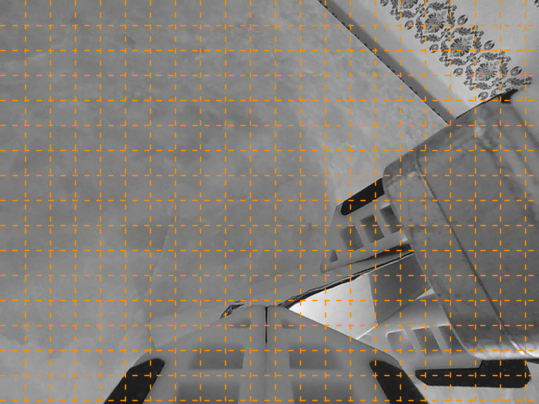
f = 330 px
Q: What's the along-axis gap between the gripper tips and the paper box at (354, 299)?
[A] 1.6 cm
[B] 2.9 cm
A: B
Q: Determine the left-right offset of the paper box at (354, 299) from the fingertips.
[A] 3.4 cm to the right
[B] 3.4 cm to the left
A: A
